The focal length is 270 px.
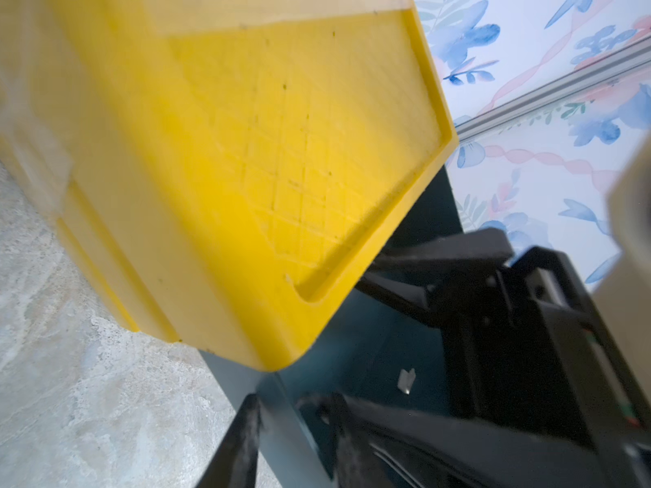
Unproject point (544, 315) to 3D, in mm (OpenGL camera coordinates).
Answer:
(86, -27, -118)

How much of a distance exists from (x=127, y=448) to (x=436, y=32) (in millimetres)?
635

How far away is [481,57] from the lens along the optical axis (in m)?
0.525

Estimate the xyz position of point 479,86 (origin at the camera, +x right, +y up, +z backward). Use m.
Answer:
(0.309, 0.299, -0.599)

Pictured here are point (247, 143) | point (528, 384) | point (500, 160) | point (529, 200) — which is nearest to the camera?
point (247, 143)

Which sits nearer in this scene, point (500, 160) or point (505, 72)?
point (505, 72)

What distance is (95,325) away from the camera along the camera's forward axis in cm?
19.9

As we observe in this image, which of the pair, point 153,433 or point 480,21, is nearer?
point 153,433

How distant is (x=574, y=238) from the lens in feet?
1.961

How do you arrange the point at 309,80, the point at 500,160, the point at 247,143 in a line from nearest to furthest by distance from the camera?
the point at 247,143 → the point at 309,80 → the point at 500,160

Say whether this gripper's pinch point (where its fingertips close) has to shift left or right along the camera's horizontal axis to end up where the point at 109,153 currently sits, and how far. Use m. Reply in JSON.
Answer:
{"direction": "left", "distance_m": 0.033}

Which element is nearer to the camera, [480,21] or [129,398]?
[129,398]

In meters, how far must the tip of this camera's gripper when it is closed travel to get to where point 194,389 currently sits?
0.207

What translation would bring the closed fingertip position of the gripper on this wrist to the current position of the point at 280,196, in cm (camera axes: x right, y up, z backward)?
(-0.1, 6.3, 2.6)

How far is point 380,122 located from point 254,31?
2.52 inches

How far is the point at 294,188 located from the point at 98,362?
0.237 m

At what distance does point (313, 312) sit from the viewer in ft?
0.227

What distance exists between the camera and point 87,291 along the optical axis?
19.8 centimetres

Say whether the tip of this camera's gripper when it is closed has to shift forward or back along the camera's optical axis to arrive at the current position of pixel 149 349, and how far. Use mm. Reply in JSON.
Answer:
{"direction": "forward", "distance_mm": 131}

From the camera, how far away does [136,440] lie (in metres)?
0.208

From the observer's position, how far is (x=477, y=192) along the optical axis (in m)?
0.718

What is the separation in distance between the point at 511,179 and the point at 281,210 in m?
0.753

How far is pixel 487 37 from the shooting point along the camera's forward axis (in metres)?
0.486

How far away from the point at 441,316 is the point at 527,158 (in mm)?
651

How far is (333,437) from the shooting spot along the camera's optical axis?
8.4cm

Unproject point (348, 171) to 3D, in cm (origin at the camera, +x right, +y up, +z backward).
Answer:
(0.7, 2.3, -9.3)

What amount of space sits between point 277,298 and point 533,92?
2.557ft
